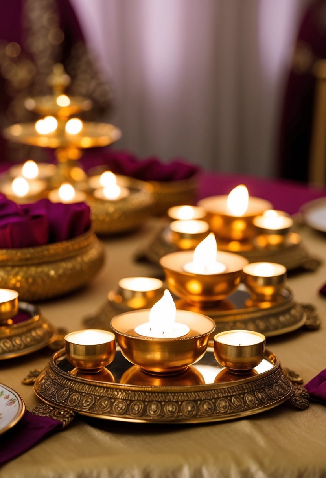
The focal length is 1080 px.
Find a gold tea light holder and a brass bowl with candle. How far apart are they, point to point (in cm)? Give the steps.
Gold tea light holder: at (168, 392), depth ~ 101.4 cm
Brass bowl with candle: at (162, 348), depth ~ 102.3 cm
Gap in the image plane ~ 4.1 cm
Depth gap = 102.3 - 101.4 = 0.9 cm
Total distance = sqrt(gap in the image plane**2 + depth gap**2) = sqrt(4.1**2 + 0.9**2) = 4.2 cm
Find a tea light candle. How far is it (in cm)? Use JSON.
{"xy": [163, 320], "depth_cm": 104.5}
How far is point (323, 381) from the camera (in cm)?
107.8
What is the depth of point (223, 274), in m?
1.207
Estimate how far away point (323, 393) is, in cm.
105.6
